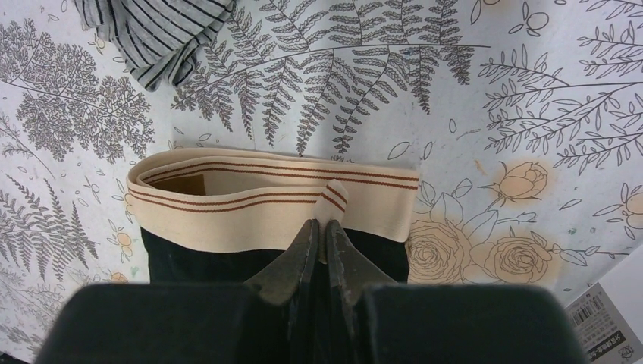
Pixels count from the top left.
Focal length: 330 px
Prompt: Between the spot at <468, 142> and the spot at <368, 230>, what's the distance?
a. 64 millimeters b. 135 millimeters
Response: a. 64 millimeters

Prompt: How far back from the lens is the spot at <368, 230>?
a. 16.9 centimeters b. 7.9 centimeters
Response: a. 16.9 centimeters

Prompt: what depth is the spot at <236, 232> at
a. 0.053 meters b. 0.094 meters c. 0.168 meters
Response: c. 0.168 meters

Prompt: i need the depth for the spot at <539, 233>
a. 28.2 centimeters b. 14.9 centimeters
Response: b. 14.9 centimeters

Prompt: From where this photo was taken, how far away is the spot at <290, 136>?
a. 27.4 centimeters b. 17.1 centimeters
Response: b. 17.1 centimeters

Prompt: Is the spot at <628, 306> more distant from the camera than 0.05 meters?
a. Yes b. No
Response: a. Yes

